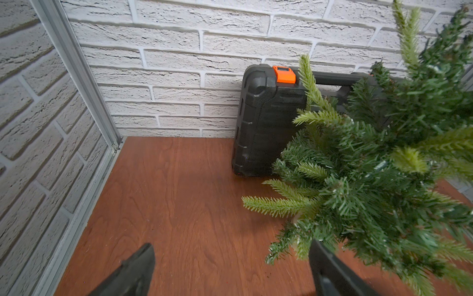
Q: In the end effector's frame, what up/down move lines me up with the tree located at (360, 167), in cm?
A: down: 2.3
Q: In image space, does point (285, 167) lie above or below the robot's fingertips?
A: Above
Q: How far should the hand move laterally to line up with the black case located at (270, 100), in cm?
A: right: 7.0
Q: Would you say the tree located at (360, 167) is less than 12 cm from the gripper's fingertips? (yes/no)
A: No
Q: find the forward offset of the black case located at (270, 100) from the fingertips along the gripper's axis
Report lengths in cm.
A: 25.9
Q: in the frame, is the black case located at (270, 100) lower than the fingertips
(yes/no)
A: No
